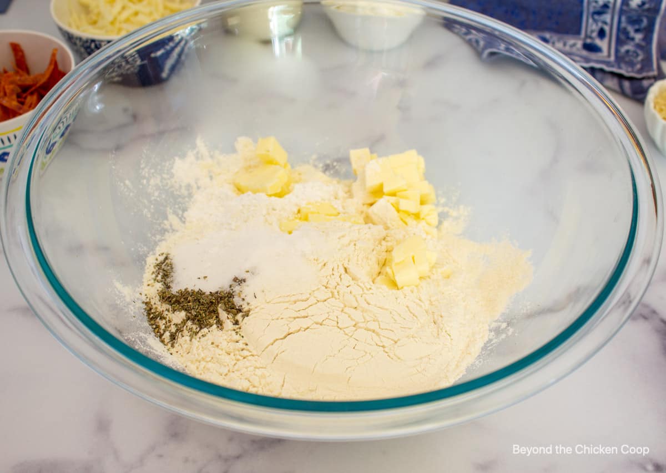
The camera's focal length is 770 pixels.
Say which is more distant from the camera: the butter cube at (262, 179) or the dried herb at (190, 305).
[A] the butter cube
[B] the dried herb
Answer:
[A]
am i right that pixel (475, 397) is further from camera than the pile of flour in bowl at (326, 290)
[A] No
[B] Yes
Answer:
[A]
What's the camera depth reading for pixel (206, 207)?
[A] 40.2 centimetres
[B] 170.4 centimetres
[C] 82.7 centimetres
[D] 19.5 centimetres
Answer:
[A]
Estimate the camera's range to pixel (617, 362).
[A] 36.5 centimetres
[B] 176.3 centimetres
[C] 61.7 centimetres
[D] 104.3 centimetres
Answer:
[A]
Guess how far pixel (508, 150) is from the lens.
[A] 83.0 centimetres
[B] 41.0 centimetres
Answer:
[B]
